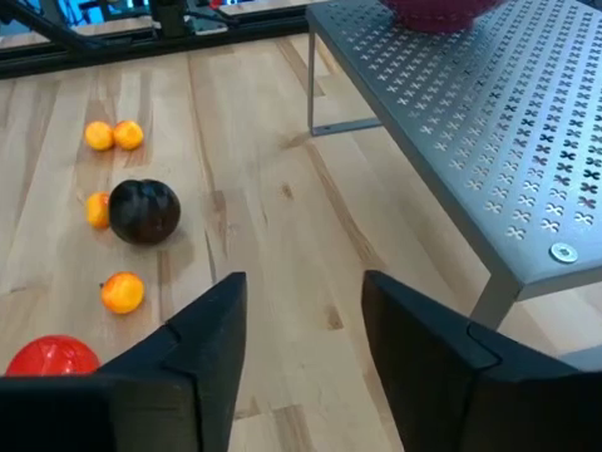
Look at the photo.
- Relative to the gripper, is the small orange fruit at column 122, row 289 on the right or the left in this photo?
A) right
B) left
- B)
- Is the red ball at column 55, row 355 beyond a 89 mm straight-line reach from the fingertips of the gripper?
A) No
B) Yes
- B)
